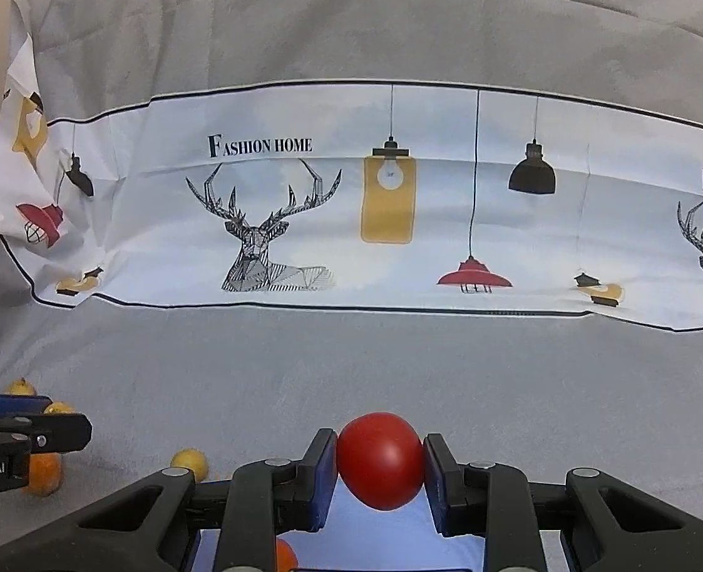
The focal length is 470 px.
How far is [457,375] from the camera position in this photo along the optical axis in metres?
0.395

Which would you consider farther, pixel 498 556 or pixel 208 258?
pixel 208 258

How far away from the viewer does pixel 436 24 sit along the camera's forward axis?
1.562ft

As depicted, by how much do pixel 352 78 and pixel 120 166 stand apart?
0.321 metres

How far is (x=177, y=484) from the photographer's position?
0.083m

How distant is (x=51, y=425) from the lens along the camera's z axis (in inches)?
7.02

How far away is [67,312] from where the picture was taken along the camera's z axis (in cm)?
47.3

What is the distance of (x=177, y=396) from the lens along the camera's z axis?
381 millimetres

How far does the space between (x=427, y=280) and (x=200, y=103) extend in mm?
348

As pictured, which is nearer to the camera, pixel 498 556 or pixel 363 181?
pixel 498 556

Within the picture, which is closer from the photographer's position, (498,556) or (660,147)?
(498,556)

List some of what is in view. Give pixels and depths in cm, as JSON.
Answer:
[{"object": "red fruit", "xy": [380, 460], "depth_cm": 12.8}]

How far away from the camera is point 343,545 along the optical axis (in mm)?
266

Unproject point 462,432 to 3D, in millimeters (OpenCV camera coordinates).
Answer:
(86, 113, 345)

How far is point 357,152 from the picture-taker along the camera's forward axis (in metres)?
0.545

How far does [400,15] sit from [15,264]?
1.724 feet

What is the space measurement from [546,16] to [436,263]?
0.332m

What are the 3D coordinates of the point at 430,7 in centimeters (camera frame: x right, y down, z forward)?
(8.5, -32.4, 46.9)
